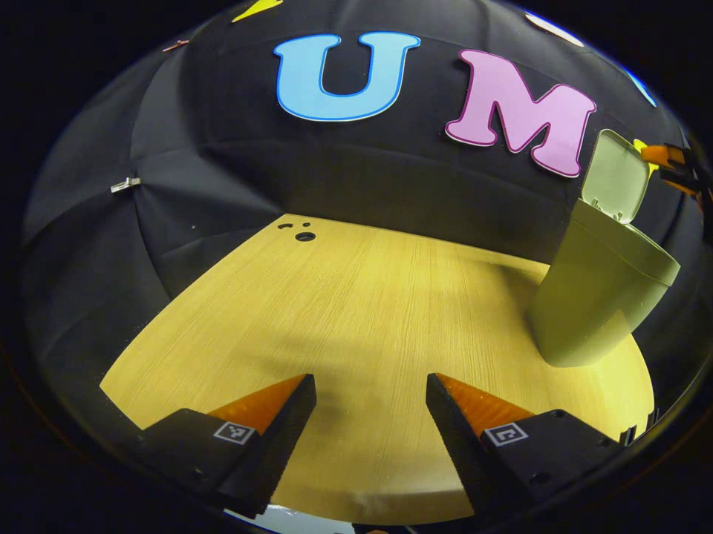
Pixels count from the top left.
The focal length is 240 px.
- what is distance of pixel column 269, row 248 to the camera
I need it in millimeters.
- Estimated at 569 millimeters.
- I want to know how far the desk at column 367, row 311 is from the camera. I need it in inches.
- It's about 16.0 inches away.
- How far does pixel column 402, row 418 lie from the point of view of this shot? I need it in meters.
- That's 0.231 meters.
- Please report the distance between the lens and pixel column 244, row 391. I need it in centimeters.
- 24.3 centimeters from the camera.
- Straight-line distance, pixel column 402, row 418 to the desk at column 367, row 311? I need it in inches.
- It comes to 8.5 inches.
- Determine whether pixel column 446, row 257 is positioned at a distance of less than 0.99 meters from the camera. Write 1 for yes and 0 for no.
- 1
